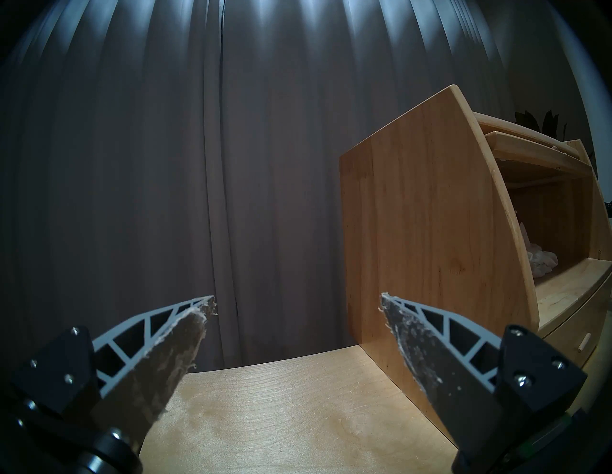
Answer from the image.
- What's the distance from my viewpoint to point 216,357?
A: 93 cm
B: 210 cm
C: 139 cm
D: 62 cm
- A
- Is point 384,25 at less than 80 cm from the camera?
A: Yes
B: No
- B
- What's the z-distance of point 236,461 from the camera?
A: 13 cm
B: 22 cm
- B
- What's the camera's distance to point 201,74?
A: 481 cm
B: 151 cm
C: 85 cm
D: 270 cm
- C
